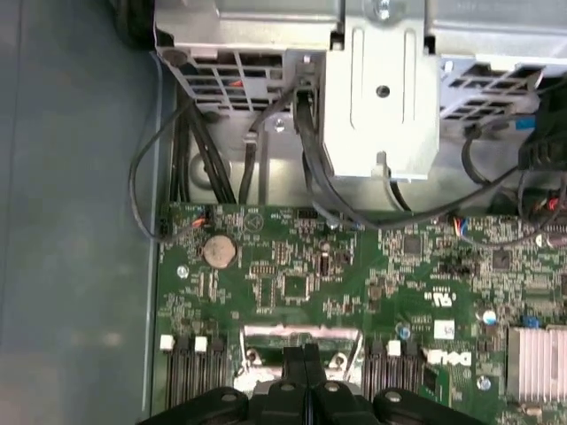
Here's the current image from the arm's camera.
If the finned heat sink near column 537, row 362 were picked up and set down at the coin battery near column 219, row 251, it would have traveled across the image to the left.
Looking at the image, the coin battery near column 219, row 251 is positioned relative to the finned heat sink near column 537, row 362 in this vertical direction: up.
